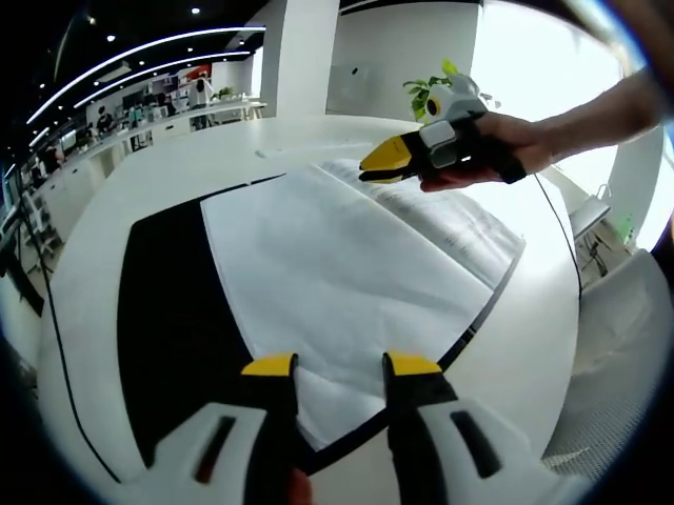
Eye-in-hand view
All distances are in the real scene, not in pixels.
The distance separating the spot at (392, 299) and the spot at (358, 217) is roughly 106 mm.
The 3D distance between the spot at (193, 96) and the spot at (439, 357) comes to 4824 mm.
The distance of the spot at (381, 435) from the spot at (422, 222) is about 212 mm.
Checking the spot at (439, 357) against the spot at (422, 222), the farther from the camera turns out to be the spot at (422, 222).
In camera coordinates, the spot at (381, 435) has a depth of 91 mm.
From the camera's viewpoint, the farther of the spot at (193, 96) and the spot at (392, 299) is the spot at (193, 96).
